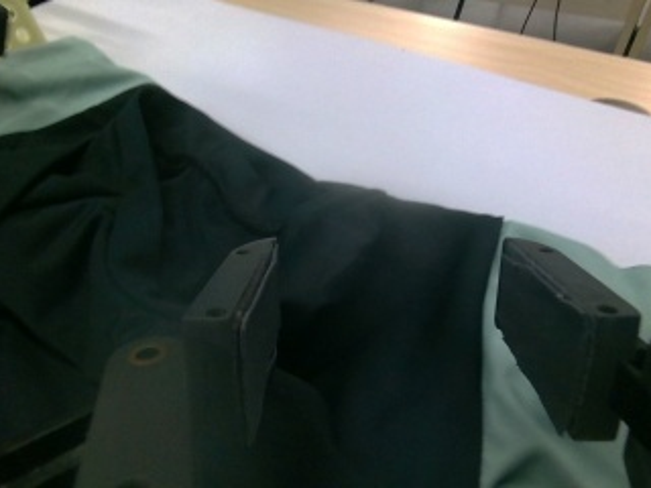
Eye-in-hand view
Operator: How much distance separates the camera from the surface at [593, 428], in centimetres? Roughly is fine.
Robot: 7 cm.
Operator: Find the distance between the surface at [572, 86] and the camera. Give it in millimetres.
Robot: 311 mm.
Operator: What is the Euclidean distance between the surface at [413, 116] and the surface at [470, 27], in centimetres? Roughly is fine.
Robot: 17 cm.
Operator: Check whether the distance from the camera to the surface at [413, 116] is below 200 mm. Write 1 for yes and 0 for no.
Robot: 0
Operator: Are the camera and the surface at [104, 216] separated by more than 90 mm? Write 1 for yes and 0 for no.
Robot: 1
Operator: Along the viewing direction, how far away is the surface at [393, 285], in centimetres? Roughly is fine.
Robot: 16 cm.
